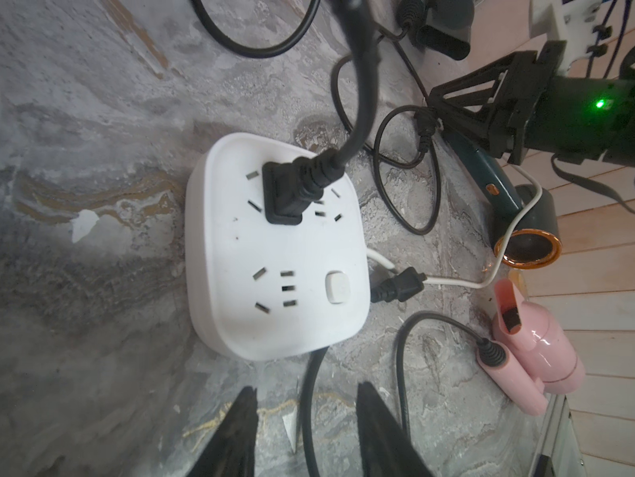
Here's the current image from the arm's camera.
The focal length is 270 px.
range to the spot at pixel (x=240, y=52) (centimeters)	16.5
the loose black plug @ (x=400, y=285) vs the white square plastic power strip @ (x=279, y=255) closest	white square plastic power strip
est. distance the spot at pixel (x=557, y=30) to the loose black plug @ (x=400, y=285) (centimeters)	26.0
